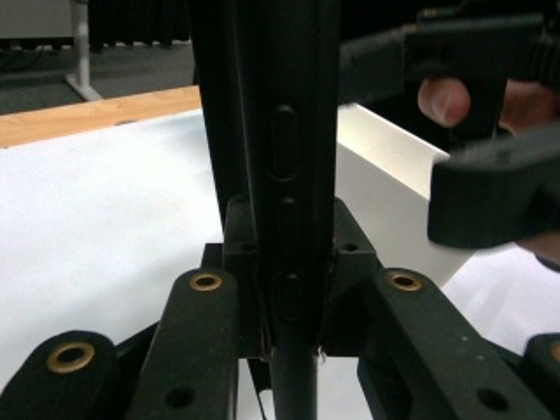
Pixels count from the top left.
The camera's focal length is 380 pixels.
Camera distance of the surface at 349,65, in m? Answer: Around 0.153 m.
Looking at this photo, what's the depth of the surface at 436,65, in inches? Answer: Around 6.0 in.
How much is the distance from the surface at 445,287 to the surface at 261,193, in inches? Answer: Around 13.5 in.
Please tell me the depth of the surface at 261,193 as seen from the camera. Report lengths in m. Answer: Around 0.069 m.
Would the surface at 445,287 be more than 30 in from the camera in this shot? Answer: Nope.
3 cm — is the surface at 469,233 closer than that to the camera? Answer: Nope.
